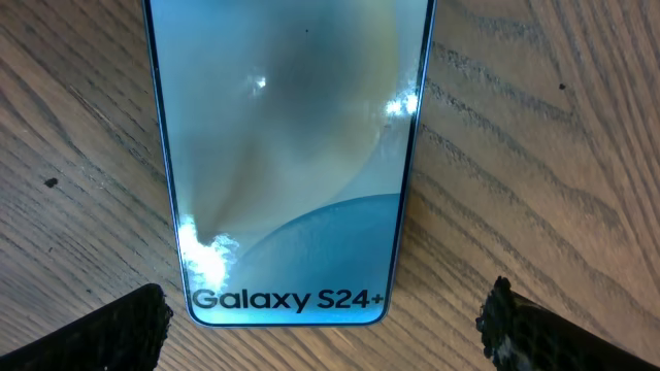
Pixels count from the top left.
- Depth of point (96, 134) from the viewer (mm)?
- 104 mm
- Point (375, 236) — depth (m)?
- 0.115 m
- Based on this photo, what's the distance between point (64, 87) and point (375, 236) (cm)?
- 10.6 cm
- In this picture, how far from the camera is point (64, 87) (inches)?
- 3.9 in
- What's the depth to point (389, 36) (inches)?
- 3.6 in
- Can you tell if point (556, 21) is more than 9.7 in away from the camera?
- no
